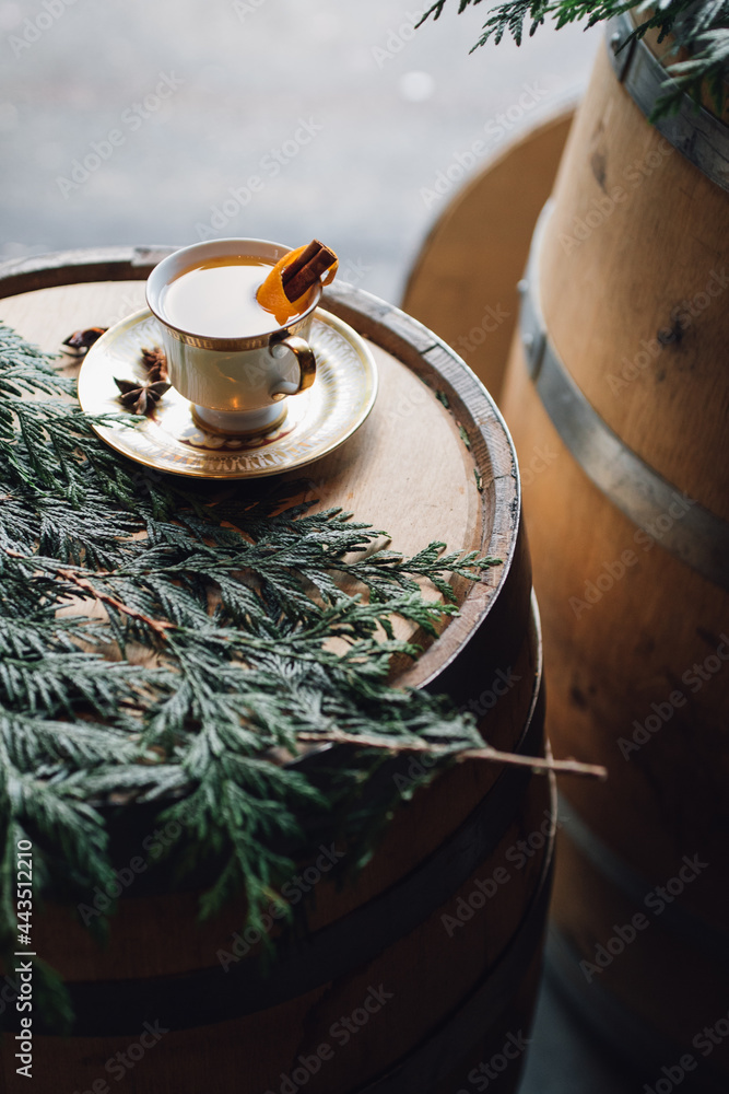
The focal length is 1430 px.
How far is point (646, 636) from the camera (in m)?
0.83
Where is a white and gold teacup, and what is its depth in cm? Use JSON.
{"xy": [227, 353], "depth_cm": 69.2}
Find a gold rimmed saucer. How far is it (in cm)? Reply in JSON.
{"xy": [214, 449], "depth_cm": 72.2}
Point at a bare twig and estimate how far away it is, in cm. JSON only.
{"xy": [465, 754], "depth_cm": 59.9}
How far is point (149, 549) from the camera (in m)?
0.68
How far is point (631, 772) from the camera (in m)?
0.89
